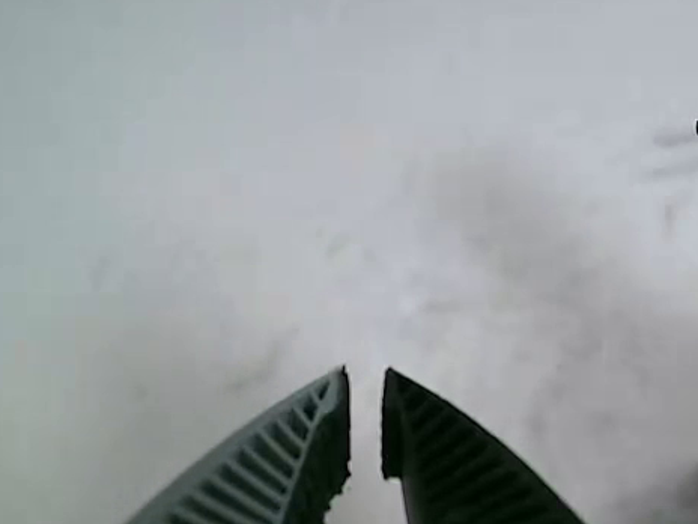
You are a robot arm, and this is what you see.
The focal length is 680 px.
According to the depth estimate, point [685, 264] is 20 centimetres from the camera.
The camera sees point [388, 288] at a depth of 21 centimetres.
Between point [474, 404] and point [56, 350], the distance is 13 centimetres.
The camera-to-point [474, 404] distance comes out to 19 centimetres.
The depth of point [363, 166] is 24 centimetres.
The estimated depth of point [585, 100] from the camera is 24 centimetres.
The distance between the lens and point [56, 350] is 22 centimetres.
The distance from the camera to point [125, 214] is 24 centimetres.
